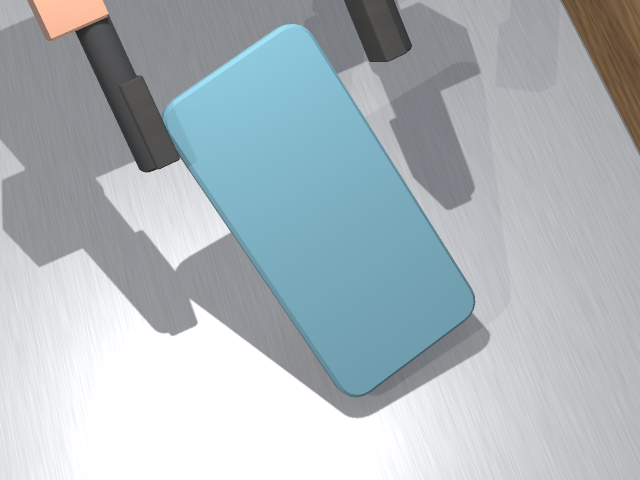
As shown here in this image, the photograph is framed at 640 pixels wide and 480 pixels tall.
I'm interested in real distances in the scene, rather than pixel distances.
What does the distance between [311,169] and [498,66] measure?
17.1cm

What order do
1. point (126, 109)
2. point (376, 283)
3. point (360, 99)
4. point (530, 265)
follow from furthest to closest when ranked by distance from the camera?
point (360, 99) > point (530, 265) > point (376, 283) > point (126, 109)

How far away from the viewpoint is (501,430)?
0.561m

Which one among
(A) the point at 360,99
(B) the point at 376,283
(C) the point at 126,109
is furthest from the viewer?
(A) the point at 360,99

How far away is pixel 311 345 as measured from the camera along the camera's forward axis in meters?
0.547

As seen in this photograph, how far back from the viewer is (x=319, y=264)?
54.3 centimetres

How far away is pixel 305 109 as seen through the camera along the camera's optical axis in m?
0.532

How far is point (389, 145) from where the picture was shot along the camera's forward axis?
0.639 meters

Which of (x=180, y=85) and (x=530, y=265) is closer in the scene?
(x=530, y=265)

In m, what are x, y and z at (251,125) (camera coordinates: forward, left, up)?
(0.527, 0.028, 0.046)

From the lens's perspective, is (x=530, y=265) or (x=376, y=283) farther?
(x=530, y=265)

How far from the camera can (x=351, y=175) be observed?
1.776ft

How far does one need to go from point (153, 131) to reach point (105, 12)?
4.9 centimetres

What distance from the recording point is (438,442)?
1.832 ft

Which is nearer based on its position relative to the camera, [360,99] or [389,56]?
[389,56]

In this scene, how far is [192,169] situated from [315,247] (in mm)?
61

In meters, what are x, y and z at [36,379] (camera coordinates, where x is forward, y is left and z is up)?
(0.573, 0.125, -0.061)

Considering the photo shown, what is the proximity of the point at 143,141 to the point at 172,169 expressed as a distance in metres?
0.123

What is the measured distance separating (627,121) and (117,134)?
90.9cm

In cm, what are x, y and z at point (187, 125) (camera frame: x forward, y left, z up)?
(51.9, 5.3, 4.6)

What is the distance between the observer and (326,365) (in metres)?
0.550

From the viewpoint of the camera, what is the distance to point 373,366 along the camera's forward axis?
21.86 inches

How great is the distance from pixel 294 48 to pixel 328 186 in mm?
58
